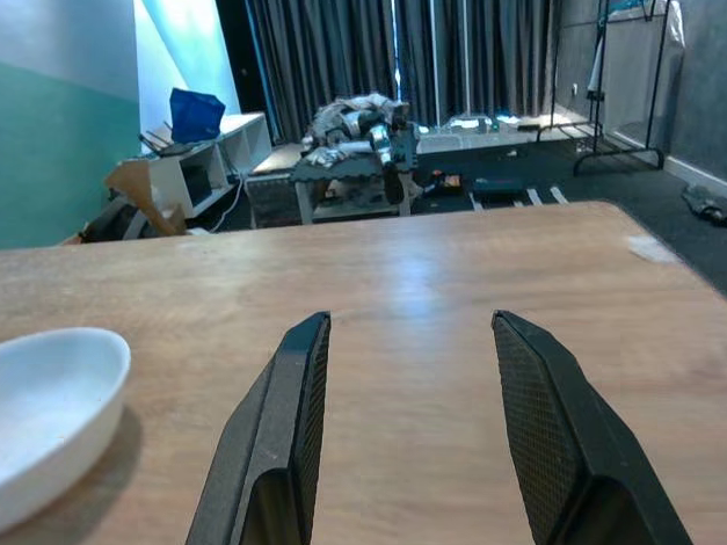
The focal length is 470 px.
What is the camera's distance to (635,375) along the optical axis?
291 mm

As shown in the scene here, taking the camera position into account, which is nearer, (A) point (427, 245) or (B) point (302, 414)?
(B) point (302, 414)

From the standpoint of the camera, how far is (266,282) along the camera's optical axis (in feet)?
1.529

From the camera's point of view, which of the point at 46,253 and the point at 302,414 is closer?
the point at 302,414

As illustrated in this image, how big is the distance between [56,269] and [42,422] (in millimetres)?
325

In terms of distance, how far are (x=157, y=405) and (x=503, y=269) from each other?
305 mm

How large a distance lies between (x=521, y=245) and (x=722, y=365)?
21.0 centimetres

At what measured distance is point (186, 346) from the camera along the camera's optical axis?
1.243ft

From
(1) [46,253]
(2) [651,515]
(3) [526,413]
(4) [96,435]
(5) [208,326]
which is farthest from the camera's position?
(1) [46,253]

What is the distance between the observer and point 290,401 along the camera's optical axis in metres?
0.075

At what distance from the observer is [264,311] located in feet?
1.362

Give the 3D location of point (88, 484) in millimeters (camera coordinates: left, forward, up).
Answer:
(155, 265, -120)

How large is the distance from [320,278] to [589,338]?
240 millimetres

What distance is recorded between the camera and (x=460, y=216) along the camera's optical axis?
1.842ft

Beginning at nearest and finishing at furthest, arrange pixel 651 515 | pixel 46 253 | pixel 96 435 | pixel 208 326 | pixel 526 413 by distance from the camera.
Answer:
1. pixel 651 515
2. pixel 526 413
3. pixel 96 435
4. pixel 208 326
5. pixel 46 253

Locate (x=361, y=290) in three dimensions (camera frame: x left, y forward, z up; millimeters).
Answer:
(2, 428, -16)

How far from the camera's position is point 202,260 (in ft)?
1.758

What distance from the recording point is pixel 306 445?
7.3 centimetres

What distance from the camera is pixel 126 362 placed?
305 millimetres

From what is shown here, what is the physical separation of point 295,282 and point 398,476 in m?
0.249

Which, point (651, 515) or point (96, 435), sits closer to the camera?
point (651, 515)

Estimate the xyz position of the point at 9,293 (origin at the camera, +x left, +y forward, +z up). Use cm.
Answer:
(39.6, 52.0, -2.4)

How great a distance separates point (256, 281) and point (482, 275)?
8.67 inches
